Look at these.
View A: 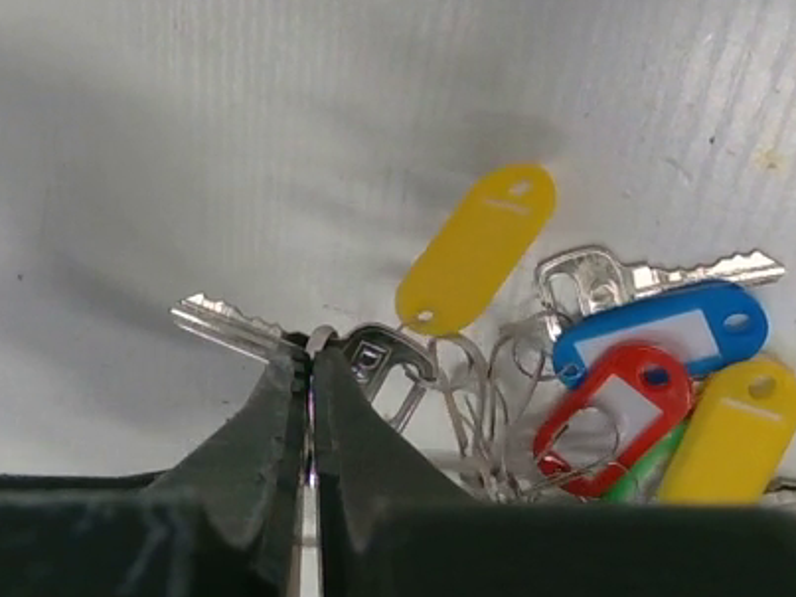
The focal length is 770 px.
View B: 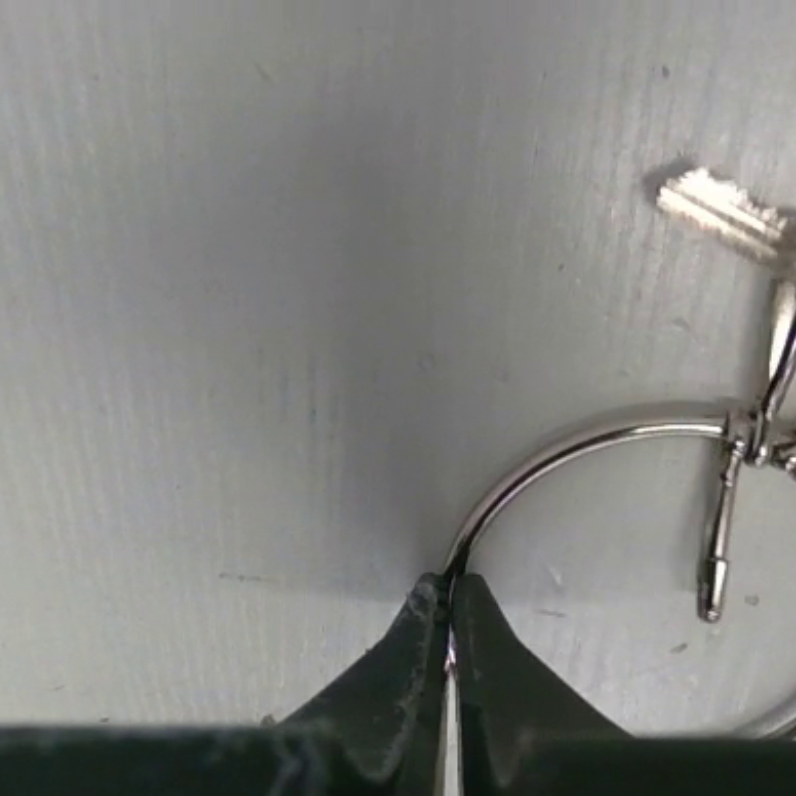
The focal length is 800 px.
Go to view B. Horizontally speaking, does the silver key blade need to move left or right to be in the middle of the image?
Left.

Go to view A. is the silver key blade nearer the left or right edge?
Left.

